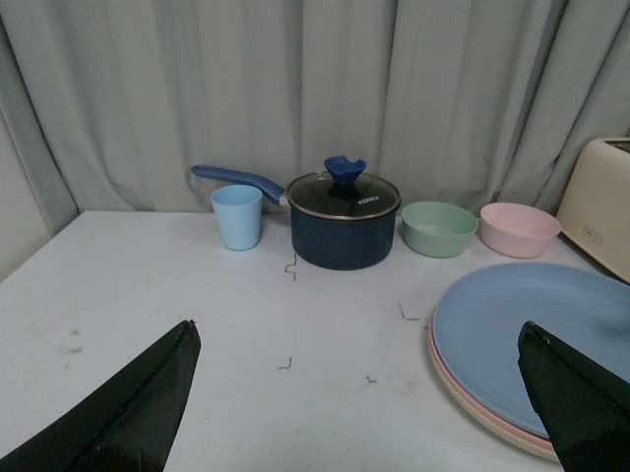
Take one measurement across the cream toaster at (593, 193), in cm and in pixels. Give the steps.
Actual span ≈ 18.3 cm
Edge pixels: (593, 140), (593, 259)
Span in pixels = 259 - 140 = 119 px
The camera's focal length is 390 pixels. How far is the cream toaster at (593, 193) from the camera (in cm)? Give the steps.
Distance = focal length · actual span / span in pixels = 390 · 18.3 / 119 = 60.0 cm
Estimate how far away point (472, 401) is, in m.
0.346
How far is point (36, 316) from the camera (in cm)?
48.3
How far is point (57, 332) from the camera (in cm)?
45.8
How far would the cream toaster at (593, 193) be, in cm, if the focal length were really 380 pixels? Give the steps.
Distance = focal length · actual span / span in pixels = 380 · 18.3 / 119 = 58.4 cm
